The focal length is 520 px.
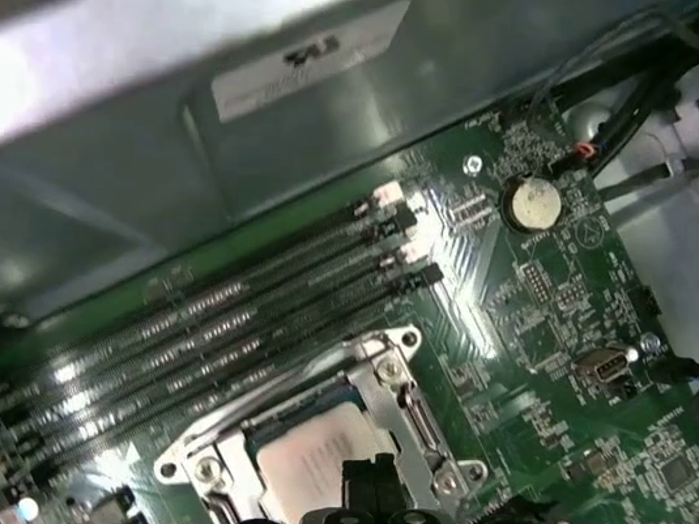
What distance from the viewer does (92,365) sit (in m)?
0.167

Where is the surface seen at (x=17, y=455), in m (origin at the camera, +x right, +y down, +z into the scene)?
(-0.102, 0.059, 0.154)

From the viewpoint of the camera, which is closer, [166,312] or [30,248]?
[30,248]

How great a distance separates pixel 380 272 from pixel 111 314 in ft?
0.303

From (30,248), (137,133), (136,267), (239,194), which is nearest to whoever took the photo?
(137,133)

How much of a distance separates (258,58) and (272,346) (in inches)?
4.96

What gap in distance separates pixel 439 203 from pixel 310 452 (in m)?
0.100

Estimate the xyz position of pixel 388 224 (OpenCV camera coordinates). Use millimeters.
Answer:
(13, -13, 176)

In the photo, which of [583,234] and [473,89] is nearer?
[473,89]

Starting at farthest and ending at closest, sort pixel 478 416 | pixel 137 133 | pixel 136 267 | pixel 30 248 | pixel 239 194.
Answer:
pixel 478 416 > pixel 136 267 > pixel 239 194 > pixel 30 248 > pixel 137 133

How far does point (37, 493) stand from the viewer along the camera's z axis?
6.28 inches

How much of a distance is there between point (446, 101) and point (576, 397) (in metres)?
0.125

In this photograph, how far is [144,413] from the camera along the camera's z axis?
6.68 inches

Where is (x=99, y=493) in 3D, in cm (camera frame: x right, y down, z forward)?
(-8.2, 7.6, 16.6)

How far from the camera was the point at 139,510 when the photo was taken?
168 mm

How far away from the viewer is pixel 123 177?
84 mm

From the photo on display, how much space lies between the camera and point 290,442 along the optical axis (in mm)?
171

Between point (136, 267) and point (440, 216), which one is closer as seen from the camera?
point (136, 267)

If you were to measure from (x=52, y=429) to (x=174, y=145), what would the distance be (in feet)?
0.422

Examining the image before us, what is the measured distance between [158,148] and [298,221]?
10.4cm

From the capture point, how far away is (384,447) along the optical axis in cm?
17.7

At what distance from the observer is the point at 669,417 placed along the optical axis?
8.14 inches

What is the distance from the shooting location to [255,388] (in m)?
0.177
